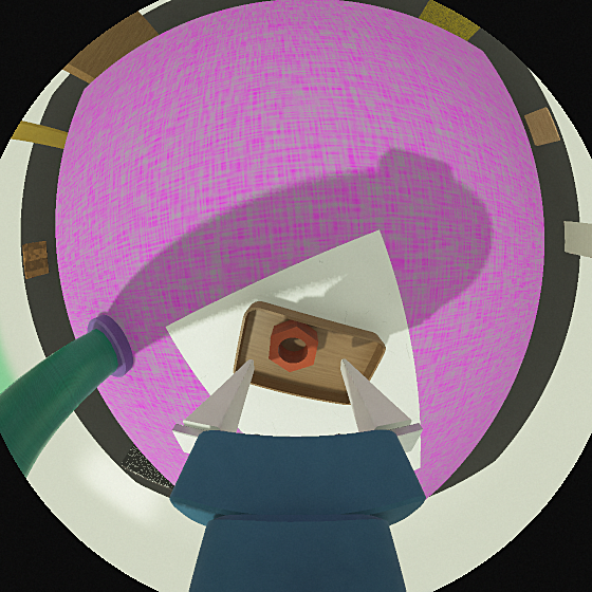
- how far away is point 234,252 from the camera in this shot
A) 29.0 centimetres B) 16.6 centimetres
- B
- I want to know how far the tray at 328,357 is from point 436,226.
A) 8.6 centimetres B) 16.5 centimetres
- B
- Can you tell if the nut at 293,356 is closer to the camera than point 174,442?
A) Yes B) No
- A
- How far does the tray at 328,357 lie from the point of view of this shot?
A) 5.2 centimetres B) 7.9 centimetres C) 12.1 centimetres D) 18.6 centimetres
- D
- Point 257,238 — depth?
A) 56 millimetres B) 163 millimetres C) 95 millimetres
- B
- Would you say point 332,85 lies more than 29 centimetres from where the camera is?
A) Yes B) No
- B
